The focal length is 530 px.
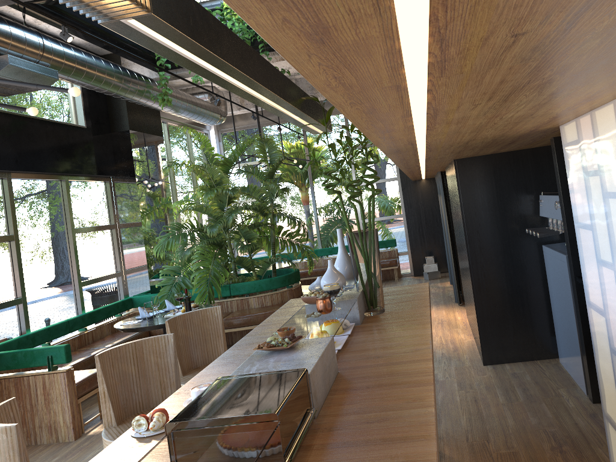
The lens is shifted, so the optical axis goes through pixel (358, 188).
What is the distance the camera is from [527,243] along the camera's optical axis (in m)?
5.14

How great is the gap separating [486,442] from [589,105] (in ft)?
8.10

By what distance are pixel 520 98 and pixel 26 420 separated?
17.0 ft

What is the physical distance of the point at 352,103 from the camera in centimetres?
150

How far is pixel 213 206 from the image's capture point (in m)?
8.21

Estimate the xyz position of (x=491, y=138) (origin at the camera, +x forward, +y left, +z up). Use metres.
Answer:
(3.33, -0.83, 0.31)

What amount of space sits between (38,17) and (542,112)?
17.2 ft

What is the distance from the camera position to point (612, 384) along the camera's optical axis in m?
2.88

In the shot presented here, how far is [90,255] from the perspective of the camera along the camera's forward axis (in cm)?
726

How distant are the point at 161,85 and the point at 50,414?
14.0 ft

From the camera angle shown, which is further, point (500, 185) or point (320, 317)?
point (500, 185)

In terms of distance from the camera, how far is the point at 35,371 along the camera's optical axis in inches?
191

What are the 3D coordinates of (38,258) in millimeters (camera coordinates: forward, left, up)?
(6300, 3782, -827)

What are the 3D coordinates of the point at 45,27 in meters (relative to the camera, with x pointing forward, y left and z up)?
(6.64, 3.90, 2.00)

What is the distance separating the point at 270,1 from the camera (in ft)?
2.29

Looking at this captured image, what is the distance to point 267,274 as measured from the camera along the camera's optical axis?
28.6 ft

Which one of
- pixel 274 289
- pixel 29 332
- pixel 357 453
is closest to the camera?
pixel 357 453

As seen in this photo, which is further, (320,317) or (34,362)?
(34,362)

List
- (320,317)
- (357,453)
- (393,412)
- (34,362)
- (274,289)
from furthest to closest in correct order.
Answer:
(274,289), (34,362), (320,317), (393,412), (357,453)

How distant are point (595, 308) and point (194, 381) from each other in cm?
215

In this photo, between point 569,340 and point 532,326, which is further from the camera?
point 532,326

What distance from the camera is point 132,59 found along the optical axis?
23.3 feet

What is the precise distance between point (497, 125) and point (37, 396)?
185 inches
